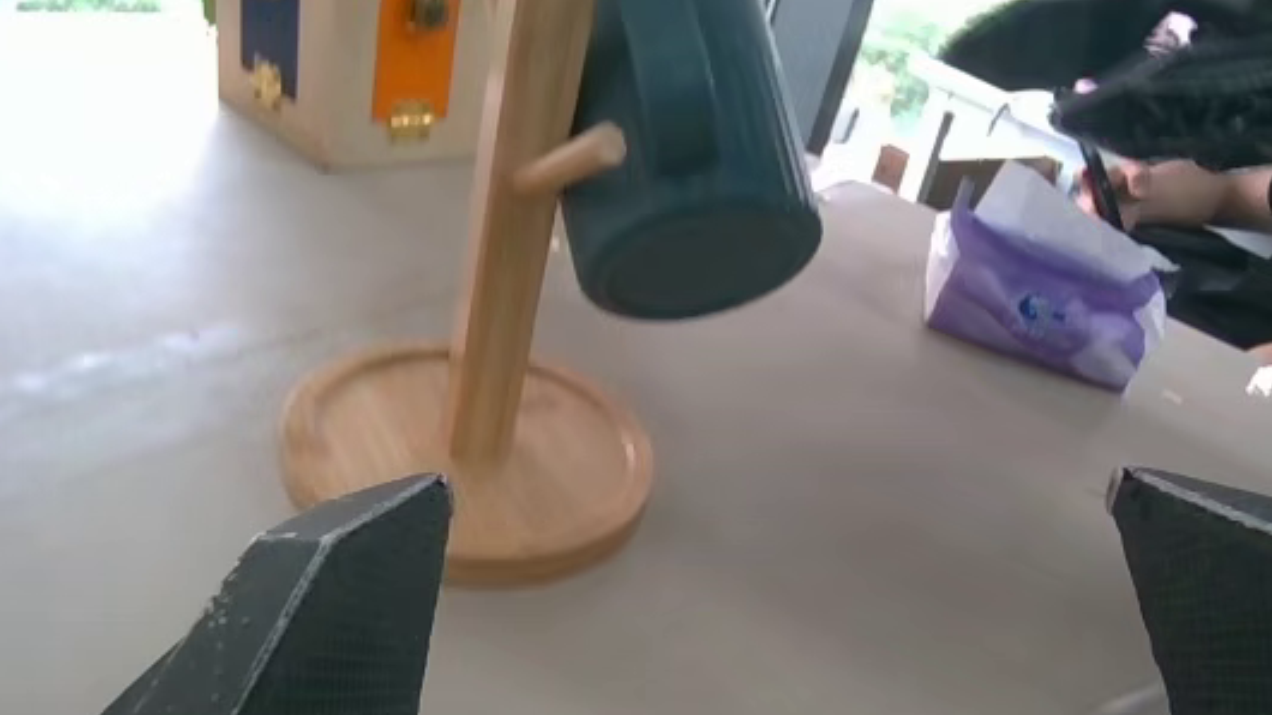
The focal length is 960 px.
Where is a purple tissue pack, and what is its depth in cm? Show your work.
Pixel: (1042, 296)
Edge pixels: (931, 231), (1164, 312)
Size in pixels = √((1164 - 931)² + (312 - 231)²) = 247 px
Physical size ≈ 13.3 cm
Depth = focal length · physical size / size in pixels = 960 · 13.3 / 247 = 51.7 cm
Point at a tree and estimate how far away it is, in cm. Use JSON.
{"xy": [522, 178], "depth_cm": 25.1}
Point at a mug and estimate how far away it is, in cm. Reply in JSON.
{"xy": [678, 121], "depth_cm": 23.1}
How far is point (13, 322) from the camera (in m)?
0.314
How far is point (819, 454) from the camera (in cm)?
38.1
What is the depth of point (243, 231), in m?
0.415
